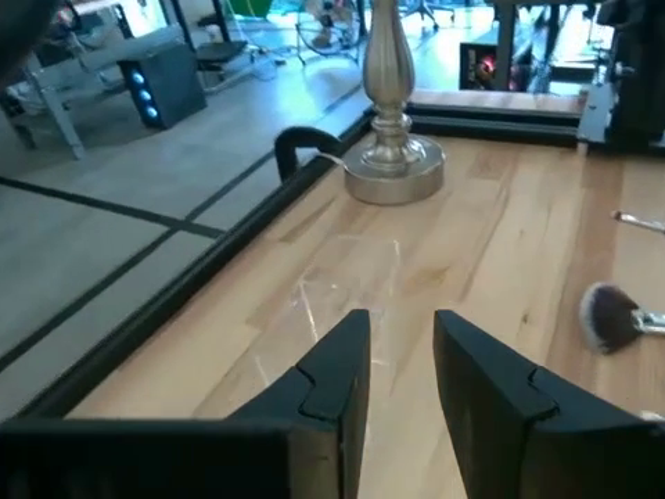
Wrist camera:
what's the side-to-side gap from the fingers to the slim makeup brush at column 657, row 226
A rough figure will do. Don't use digits. right by twenty-eight centimetres
Would the gripper still be short of the slim makeup brush at column 657, row 226 after advancing 60 centimetres in the direction it points? (Y/N) N
